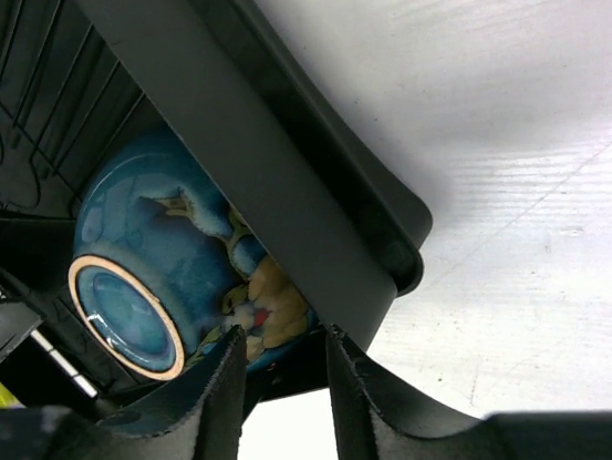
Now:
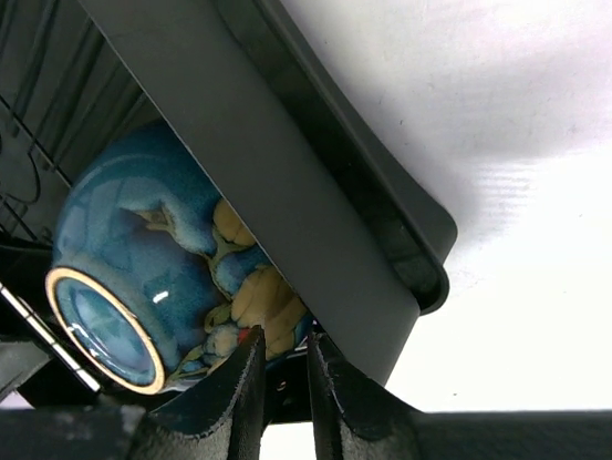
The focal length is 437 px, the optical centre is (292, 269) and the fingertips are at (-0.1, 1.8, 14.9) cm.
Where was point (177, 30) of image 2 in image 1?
[169, 36]
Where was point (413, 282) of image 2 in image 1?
[391, 265]
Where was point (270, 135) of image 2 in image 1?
[255, 131]
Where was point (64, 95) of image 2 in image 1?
[64, 103]
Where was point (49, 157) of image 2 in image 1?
[50, 163]
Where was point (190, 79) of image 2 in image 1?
[182, 79]
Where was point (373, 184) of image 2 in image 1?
[351, 174]
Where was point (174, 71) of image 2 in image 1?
[167, 71]
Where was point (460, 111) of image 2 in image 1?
[429, 107]
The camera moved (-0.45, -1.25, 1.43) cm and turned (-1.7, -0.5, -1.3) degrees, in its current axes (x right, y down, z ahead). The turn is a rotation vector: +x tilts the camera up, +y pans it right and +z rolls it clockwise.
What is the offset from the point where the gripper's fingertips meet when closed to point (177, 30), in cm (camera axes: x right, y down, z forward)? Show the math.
In image 1: (169, 36)
Lens distortion: small
Without the rotation = (169, 36) rotated by (1.7, 0.5, 1.3) degrees = (177, 17)
Disparity in y = 17 - 30 = -13 px
Pixels from centre = 17 - 269 = -252 px
Depth = (focal length * move down - pixels from centre * move ahead) / disparity = (437 * (-1.25) - (-252) * 1.43) / (-13) = (-546.25 - (-360.36)) / (-13) = -185.89 / (-13) = 14.3 cm
Right of the camera = (x - centre x) * depth / focal length = (177 - 292) * 14.3 / 437 = -3.8 cm
Down from the camera = (y - centre y) * depth / focal length = (30 - 269) * 14.3 / 437 = -7.8 cm
Offset = (right, down, depth) - fingertips = (-3.8, -7.8, 14.3) - (-0.1, 1.8, 14.9) = (-3.7, -9.6, -0.6) cm
Between the fingers? no
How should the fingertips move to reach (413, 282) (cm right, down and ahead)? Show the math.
In image 1: (391, 265)
Lens distortion: small
Without the rotation = (391, 265) rotated by (1.7, 0.5, 1.3) degrees = (395, 254)
Disparity in y = 254 - 282 = -28 px
Pixels from centre = 254 - 269 = -15 px
Depth = (focal length * move down - pixels from centre * move ahead) / disparity = (437 * (-1.25) - (-15) * 1.43) / (-28) = (-546.25 - (-21.45)) / (-28) = -524.8 / (-28) = 18.7 cm
Right of the camera = (x - centre x) * depth / focal length = (413 - 292) * 18.7 / 437 = 5.2 cm
Down from the camera = (y - centre y) * depth / focal length = (282 - 269) * 18.7 / 437 = 0.6 cm
Offset = (right, down, depth) - fingertips = (5.2, 0.6, 18.7) - (-0.1, 1.8, 14.9) = (5.3, -1.2, 3.8) cm
Between the fingers? no
